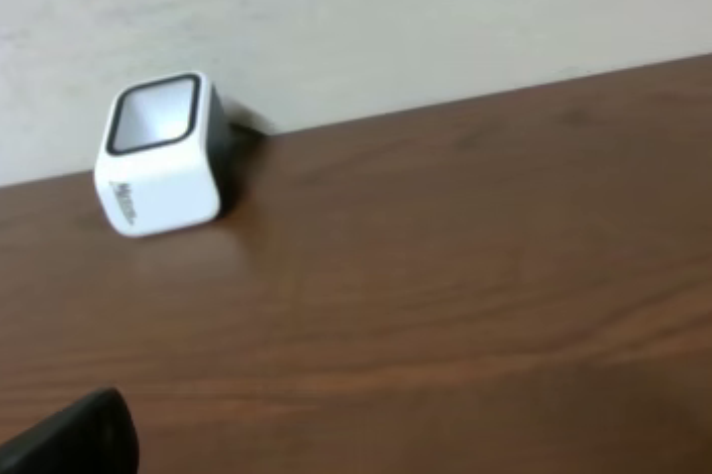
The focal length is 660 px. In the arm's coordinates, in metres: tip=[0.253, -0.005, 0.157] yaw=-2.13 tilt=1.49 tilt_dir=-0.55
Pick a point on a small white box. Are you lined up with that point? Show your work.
Small white box: at (170, 142)
Going straight down, the gripper lands: below the image
Offset right in the image: about -0.221 m
Offset up in the image: about 0.368 m
Image right, in the arm's axes = (cos(yaw), sin(yaw)) = (cos(-2.13), sin(-2.13)) = (-0.531, -0.848)
Image up, in the arm's axes = (-sin(yaw), cos(yaw)) = (0.848, -0.531)
Move = offset right * image right + offset up * image up = -0.221 * (-0.531, -0.848) + 0.368 * (0.848, -0.531) = (0.429, -0.008) m
New position = tip + move = (0.253, -0.005) + (0.429, -0.008) = (0.682, -0.013) m
Length of the move = sqrt(0.429^2 + (-0.008)^2) = 0.429 m
Lined up (within 0.02 m)? 0.429 >= 0.02, so no
